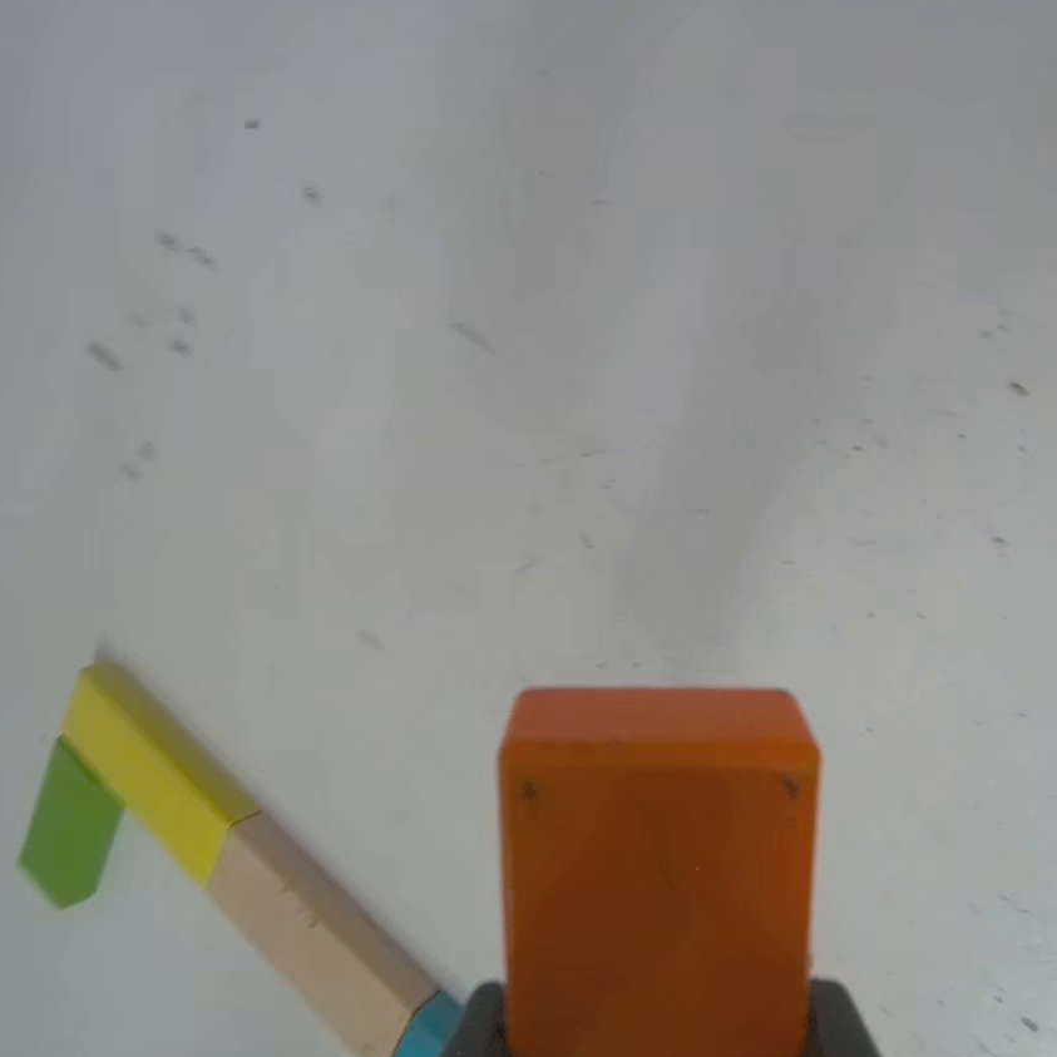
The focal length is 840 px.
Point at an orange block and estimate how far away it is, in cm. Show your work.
Pixel: (651, 788)
Edge pixels: (507, 980), (806, 980)
Span in the image = 806 − 507 = 299 px
Real span ≈ 2.7 cm
Distance = focal length × real span / span in the image = 840 × 2.7 / 299 = 7.6 cm
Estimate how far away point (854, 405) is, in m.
0.198
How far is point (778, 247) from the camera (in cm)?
20.4
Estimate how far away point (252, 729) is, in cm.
28.6
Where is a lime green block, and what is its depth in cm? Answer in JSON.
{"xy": [74, 819], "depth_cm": 31.4}
